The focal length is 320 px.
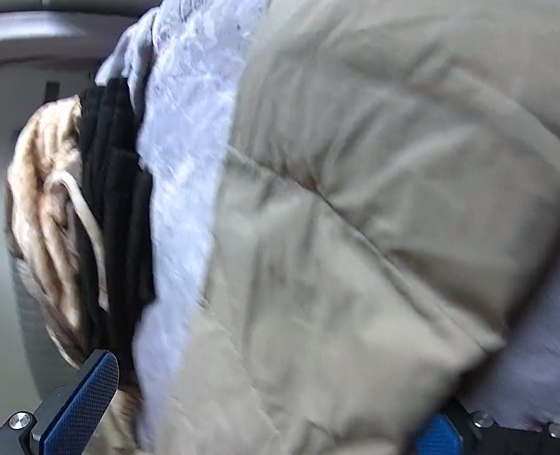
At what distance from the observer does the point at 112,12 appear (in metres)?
0.901

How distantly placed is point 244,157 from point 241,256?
0.045 metres

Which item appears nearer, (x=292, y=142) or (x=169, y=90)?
(x=292, y=142)

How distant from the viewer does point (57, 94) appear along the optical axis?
1354mm

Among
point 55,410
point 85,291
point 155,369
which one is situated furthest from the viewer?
point 85,291

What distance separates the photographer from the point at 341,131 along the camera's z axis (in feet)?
0.301

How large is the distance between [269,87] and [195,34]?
0.516 ft

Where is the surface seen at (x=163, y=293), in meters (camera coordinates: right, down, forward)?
(-0.125, 0.070, 0.318)

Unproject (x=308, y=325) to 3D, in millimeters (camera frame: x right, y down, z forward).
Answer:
(11, 34, 107)

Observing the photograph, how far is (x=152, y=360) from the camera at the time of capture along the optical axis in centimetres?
35.4

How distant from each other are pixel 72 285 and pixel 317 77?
1.616ft

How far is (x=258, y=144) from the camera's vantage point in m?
0.129

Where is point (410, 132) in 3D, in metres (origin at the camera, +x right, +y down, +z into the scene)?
(0.034, -0.025, 0.075)

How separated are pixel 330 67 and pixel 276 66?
1.17 inches

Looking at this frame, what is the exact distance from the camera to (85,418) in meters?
0.067

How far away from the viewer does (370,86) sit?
0.270ft

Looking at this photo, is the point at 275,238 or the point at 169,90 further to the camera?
the point at 169,90

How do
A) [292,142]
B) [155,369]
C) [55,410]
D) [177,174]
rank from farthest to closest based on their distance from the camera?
[155,369], [177,174], [292,142], [55,410]

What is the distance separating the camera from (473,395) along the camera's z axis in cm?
7.1

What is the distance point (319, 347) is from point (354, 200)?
0.163 ft

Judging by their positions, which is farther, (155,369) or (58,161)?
(58,161)

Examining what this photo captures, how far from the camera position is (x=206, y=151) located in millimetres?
203

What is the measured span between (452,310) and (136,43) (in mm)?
431
